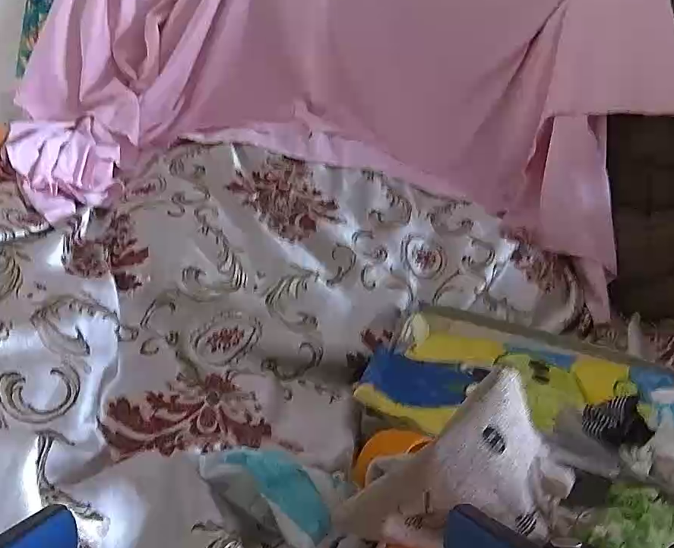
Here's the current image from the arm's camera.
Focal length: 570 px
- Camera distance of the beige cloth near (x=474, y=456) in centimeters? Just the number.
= 23.9
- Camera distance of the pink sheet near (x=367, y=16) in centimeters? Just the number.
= 106.6
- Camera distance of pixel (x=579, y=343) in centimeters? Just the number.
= 62.4
